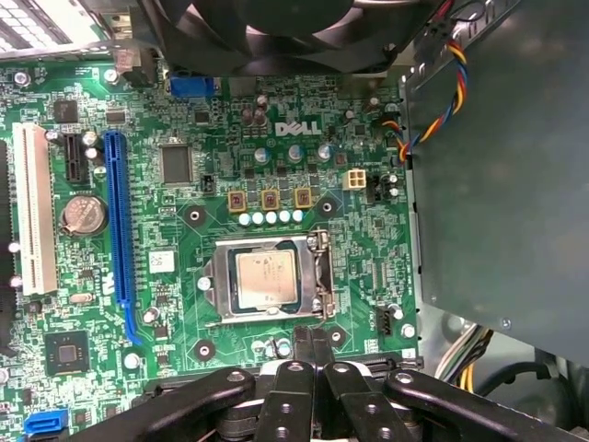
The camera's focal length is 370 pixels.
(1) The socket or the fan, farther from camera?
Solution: The socket.
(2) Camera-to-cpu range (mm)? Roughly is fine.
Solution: Around 202 mm.
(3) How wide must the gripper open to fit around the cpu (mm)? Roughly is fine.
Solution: Around 33 mm.
